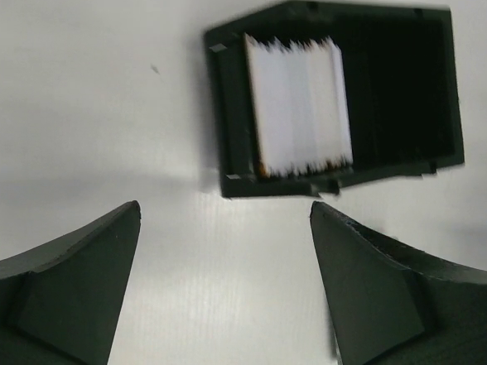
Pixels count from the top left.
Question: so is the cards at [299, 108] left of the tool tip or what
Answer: No.

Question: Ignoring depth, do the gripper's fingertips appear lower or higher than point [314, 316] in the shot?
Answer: Higher.

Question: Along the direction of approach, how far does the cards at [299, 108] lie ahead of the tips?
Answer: About 0.084 meters.

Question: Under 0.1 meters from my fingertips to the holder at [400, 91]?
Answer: No.

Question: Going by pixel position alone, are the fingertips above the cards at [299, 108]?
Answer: No.

